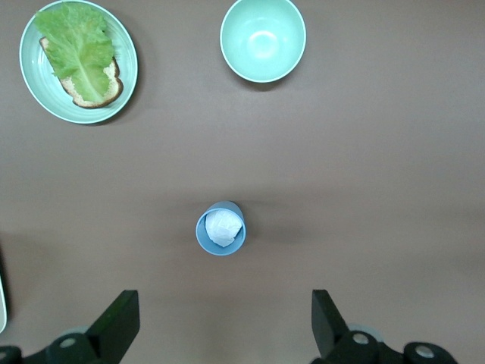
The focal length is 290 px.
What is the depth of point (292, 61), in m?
0.475
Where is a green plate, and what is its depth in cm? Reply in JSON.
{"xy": [44, 86], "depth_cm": 51.1}
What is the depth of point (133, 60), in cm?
49.8
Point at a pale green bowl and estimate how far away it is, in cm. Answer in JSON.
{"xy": [263, 32], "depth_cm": 49.4}
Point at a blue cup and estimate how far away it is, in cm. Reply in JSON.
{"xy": [213, 248], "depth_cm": 50.7}
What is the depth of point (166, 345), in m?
0.621
